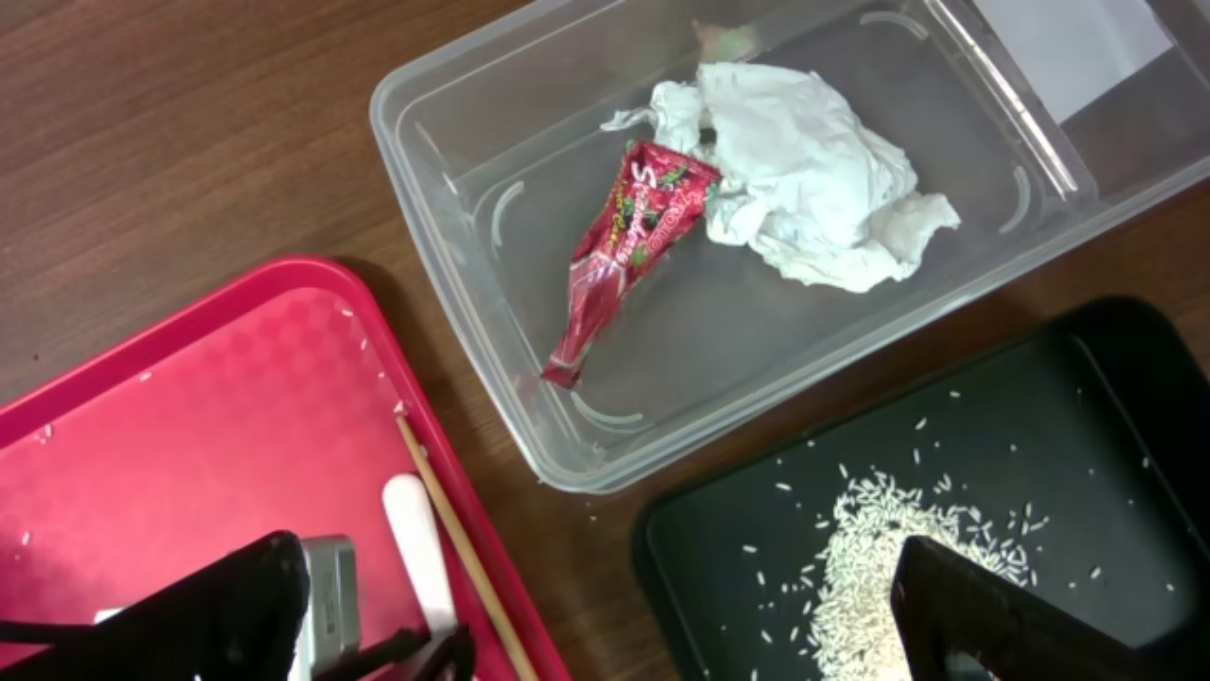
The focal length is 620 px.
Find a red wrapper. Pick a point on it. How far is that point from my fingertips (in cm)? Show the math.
Where the fingertips would meet: pixel (597, 564), depth ≈ 9.5 cm
Red wrapper: pixel (624, 239), depth ≈ 31.6 cm
Ahead = object depth - fingertip depth = 31.6 - 9.5 = 22.1 cm
Right of the fingertips ≈ 1.3 cm
Down from the fingertips ≈ -8.6 cm
Total distance = sqrt(ahead^2 + right^2 + down^2) = sqrt(22.1^2 + 1.3^2 + (-8.6)^2) = 23.7 cm
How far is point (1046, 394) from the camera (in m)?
0.31
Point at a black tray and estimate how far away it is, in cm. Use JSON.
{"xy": [1118, 379], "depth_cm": 31.0}
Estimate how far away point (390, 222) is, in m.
0.35
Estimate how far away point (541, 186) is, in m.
0.34
